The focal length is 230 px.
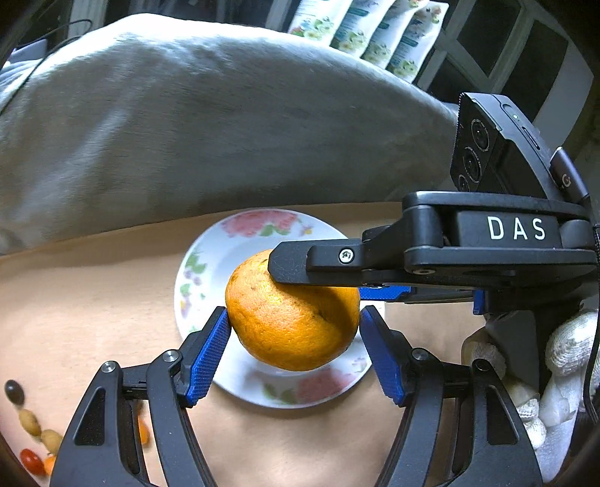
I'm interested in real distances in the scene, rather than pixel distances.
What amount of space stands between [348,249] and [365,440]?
0.620 ft

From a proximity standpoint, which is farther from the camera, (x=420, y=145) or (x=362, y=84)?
(x=420, y=145)

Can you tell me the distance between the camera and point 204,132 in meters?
0.141

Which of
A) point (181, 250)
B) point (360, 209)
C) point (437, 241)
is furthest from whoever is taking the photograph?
point (360, 209)

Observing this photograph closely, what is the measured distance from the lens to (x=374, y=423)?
15.6cm

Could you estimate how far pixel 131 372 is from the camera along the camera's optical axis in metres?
0.061

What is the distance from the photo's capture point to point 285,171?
0.703ft

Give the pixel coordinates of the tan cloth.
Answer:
(94, 300)

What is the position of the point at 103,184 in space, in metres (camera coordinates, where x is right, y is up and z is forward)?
(-0.144, 0.049, 0.123)

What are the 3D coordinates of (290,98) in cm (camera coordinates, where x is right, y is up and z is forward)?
(-0.3, 11.5, 14.9)

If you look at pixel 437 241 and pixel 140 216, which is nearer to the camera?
pixel 437 241

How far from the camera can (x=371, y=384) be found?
0.180 metres

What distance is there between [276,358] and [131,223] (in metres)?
0.172

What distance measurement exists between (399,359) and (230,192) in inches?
7.52

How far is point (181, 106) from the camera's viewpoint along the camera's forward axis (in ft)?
0.377

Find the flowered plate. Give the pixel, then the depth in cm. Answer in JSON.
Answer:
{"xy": [210, 262], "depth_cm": 18.5}

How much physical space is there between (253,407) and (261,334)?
10.0 cm

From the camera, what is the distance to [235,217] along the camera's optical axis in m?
0.207

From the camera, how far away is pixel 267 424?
14.0 centimetres
